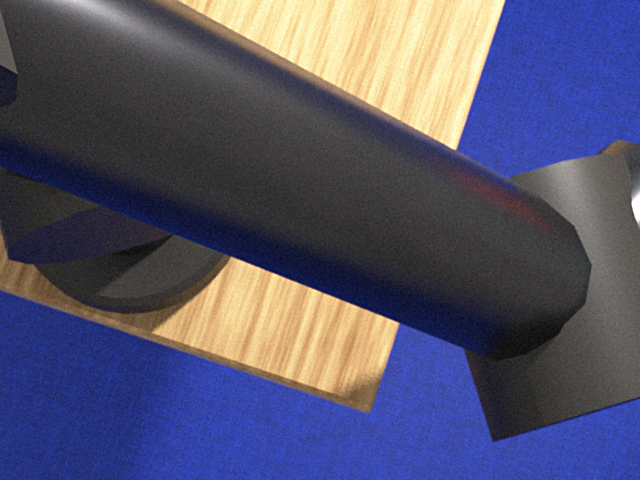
Which would the camera see as farther away: the point at (288, 66) or the point at (273, 27)? Of the point at (288, 66) and the point at (273, 27), the more remote from the camera is the point at (273, 27).
closest to cam between the point at (247, 466) and the point at (310, 195)? Of the point at (310, 195) and the point at (247, 466), the one nearer the lens is the point at (310, 195).
How far back from the lens is the point at (33, 171)? The point at (33, 171) appears at a camera distance of 18.1 in.
Checking: how far is the point at (199, 186) from my camera right now? As far as I can tell, the point at (199, 186) is 18.9 in from the camera.
What's the distance from my viewpoint to the point at (257, 66)? From the lens, the point at (257, 66) is about 19.4 in away.
How far from the point at (33, 171) is the point at (247, 466)? Between the point at (247, 466) and the point at (33, 171), the distance is 45.9 in.
Distance from the point at (288, 66) to the point at (257, 66)? The real-world distance between the point at (257, 66) and the point at (288, 66) is approximately 0.9 in.
